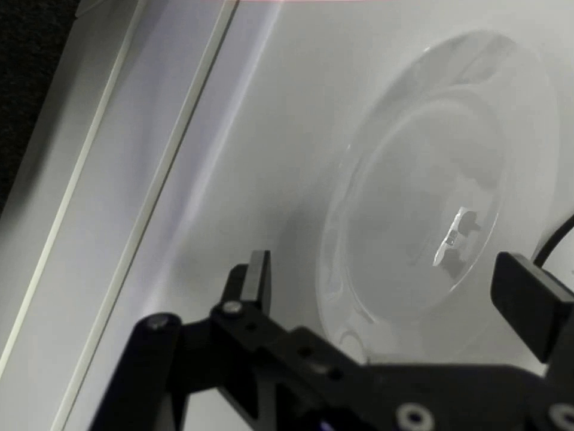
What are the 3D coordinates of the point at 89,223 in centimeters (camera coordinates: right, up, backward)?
(-13.2, -0.5, -27.7)

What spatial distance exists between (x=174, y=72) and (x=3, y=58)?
82.4 centimetres

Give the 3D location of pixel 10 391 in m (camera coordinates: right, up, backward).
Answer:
(-0.212, -0.135, -0.322)

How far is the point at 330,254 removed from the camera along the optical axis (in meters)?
0.194

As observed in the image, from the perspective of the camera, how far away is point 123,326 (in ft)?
0.546

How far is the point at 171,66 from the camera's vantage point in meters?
0.230

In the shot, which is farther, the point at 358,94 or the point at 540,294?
the point at 358,94

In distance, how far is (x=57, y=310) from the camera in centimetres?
28.0

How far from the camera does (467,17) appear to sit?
0.639 ft

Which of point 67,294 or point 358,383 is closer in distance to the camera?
point 358,383

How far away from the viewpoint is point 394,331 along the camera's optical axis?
23.9cm

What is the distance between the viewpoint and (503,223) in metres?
0.264

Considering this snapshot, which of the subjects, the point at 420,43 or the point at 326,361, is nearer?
the point at 326,361

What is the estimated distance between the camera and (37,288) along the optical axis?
1.184ft

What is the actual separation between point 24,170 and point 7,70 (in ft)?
0.973

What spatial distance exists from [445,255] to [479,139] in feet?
0.234

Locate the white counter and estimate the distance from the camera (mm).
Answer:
(281,149), 162 mm

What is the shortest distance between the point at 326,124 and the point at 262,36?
43mm
